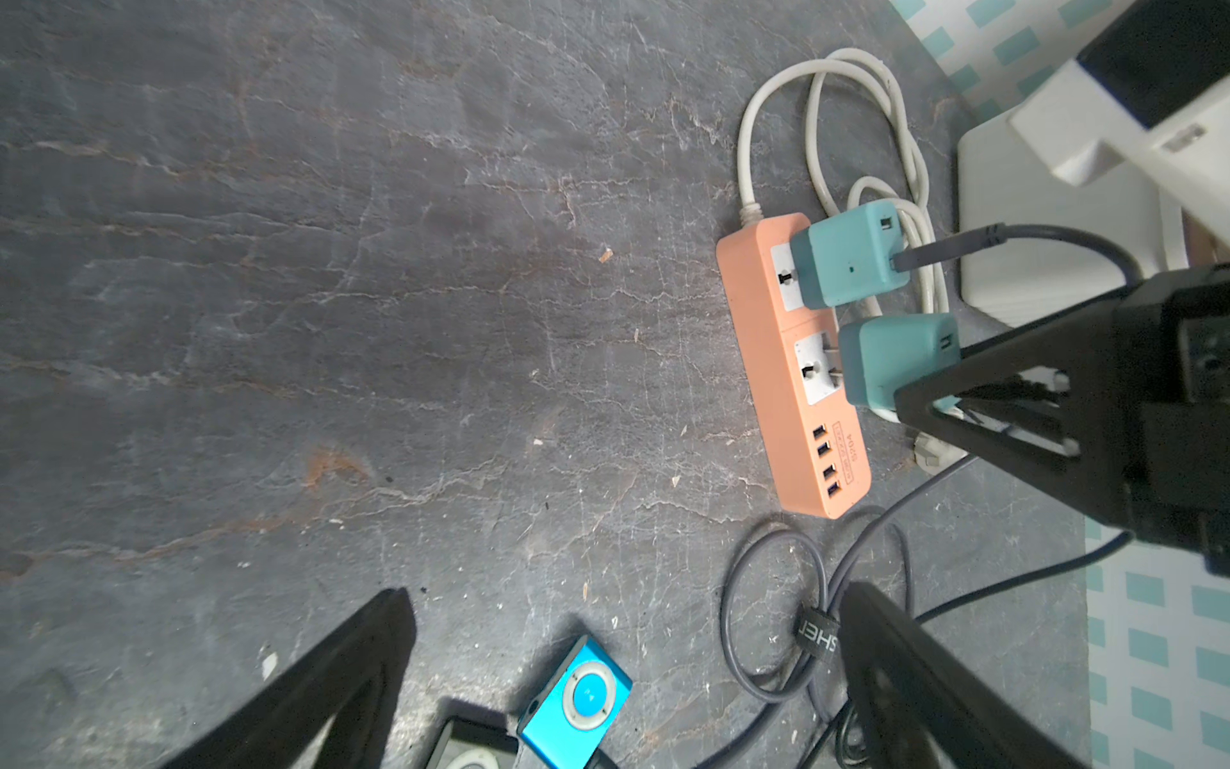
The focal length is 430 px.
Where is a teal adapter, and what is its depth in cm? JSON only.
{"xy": [843, 249], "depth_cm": 21.2}
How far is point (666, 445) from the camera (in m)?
0.220
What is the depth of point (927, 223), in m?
0.366
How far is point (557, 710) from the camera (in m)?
0.167
